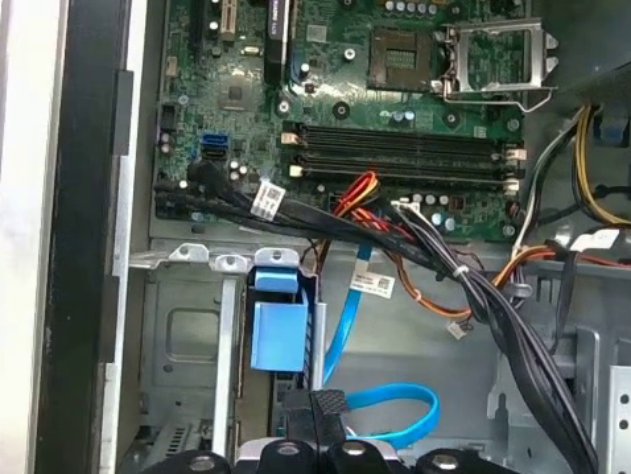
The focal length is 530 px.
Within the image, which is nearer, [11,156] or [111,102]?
[111,102]

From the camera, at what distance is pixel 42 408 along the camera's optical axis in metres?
0.179

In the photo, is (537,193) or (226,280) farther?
(537,193)

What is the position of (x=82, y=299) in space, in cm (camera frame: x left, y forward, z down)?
(8.2, 18.1, 2.2)

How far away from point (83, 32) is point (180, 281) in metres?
0.202

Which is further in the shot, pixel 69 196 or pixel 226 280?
pixel 226 280

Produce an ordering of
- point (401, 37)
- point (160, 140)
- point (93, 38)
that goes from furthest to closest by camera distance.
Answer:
point (401, 37), point (160, 140), point (93, 38)

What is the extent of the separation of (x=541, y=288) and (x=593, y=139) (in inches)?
5.06

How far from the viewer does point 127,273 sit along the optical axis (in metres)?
0.189

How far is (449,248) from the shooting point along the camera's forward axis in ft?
0.968

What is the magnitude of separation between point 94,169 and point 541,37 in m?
0.292

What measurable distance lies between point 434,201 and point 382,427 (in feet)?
0.522

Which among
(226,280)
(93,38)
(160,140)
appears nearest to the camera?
(93,38)

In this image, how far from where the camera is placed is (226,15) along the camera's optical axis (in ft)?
1.070

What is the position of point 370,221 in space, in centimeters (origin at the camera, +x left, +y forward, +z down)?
(-3.0, 29.8, -0.9)

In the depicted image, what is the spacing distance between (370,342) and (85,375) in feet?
0.737

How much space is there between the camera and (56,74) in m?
0.344

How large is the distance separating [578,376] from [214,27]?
299 mm

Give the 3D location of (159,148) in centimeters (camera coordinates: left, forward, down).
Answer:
(10.2, 33.3, -5.8)

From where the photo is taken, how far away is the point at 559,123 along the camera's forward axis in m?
0.375

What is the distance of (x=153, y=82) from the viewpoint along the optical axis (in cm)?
32.3

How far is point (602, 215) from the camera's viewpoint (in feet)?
1.106

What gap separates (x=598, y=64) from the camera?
29.8 cm
